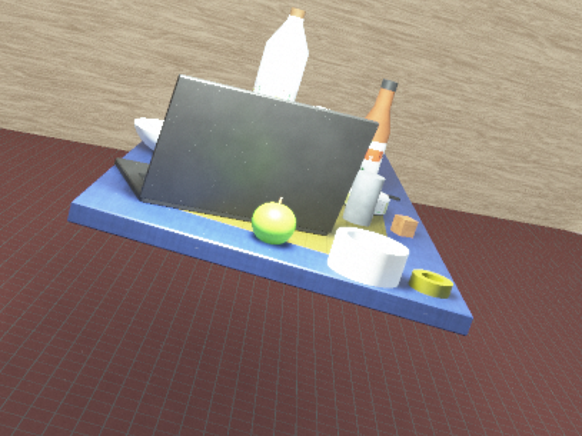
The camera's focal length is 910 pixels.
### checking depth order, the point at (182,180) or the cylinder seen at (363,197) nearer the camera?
point at (182,180)

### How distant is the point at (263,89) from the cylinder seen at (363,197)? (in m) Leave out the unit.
0.40

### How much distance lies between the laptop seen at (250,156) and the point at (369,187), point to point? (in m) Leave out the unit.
0.31

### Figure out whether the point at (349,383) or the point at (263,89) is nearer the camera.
point at (263,89)

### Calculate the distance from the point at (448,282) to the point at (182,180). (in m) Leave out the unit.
0.40

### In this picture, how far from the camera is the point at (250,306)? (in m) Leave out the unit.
2.91

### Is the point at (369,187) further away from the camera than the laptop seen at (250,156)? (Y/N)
Y.

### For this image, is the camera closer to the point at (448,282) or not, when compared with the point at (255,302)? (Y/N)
Y.

